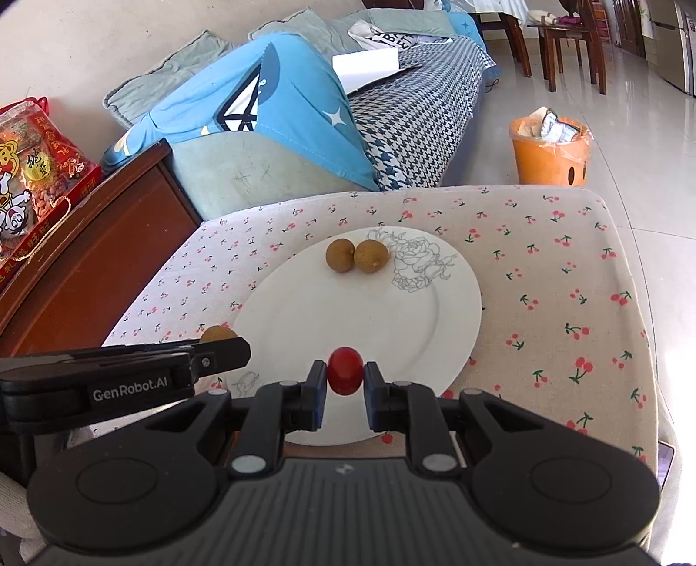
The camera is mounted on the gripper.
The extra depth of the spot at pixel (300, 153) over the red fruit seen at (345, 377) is 22.2 cm.
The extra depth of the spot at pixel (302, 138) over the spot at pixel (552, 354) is 17.5 cm.
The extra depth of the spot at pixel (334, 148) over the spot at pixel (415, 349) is 14.3 cm.
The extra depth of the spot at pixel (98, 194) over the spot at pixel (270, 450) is 28.9 cm.
